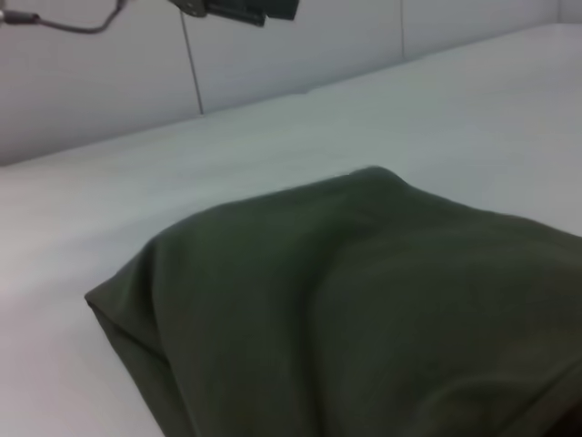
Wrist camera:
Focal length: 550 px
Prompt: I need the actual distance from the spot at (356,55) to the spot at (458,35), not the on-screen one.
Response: ~23.3 centimeters

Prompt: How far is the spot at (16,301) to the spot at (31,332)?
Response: Approximately 5.6 centimeters.

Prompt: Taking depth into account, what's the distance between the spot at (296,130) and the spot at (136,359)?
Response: Roughly 43.3 centimeters in a straight line.

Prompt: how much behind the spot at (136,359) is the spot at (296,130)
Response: About 38.1 centimeters further away.

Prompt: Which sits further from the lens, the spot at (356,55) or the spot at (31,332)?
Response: It would be the spot at (356,55).

